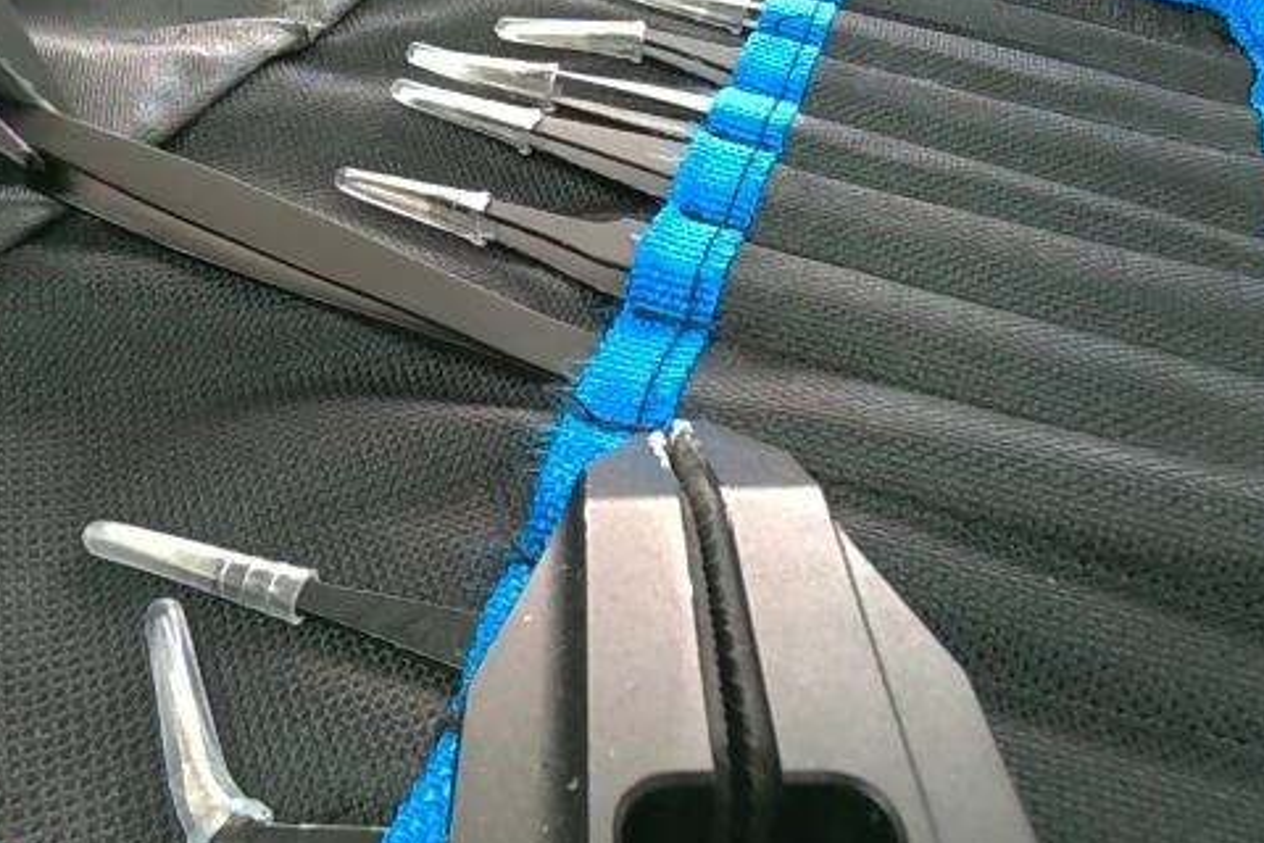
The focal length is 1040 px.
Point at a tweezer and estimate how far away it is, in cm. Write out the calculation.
Location: (591, 251)
Endpoints: (374, 208), (630, 259)
Apparent size = sqrt((630 - 374)^2 + (259 - 208)^2) = 261 px
Actual size ≈ 3.9 cm
Distance = focal length * actual size / apparent size = 1040 * 3.9 / 261 = 15.5 cm
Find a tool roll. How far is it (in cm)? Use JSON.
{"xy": [959, 256], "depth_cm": 14.6}
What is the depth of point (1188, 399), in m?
0.128
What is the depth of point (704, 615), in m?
0.065
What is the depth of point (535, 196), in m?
0.156
